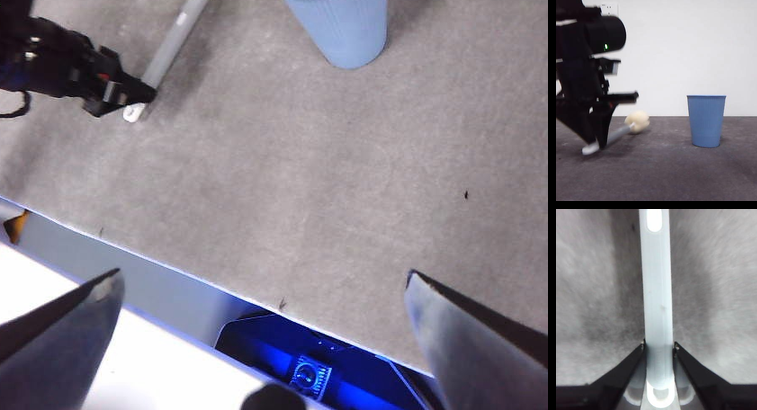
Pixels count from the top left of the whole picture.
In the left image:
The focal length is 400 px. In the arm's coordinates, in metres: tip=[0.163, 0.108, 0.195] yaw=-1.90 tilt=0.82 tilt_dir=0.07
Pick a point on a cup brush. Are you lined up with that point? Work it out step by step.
Cup brush: at (171, 45)
Going straight down, the gripper lands at: (363, 324)
Error right in the image ≈ -0.187 m
Error up in the image ≈ 0.303 m
Image right, in the arm's axes = (cos(yaw), sin(yaw)) = (cos(-1.90), sin(-1.90)) = (-0.323, -0.946)
Image up, in the arm's axes = (-sin(yaw), cos(yaw)) = (0.946, -0.323)
Move = error right × image right + error up × image up = -0.187 × (-0.323, -0.946) + 0.303 × (0.946, -0.323) = (0.347, 0.079) m
New position = tip + move = (0.163, 0.108) + (0.347, 0.079) = (0.510, 0.187) m
Length of the move = √(0.347² + 0.079²) = 0.356 m
Lined up (within 0.02 m)? 0.356 ≥ 0.02, so no
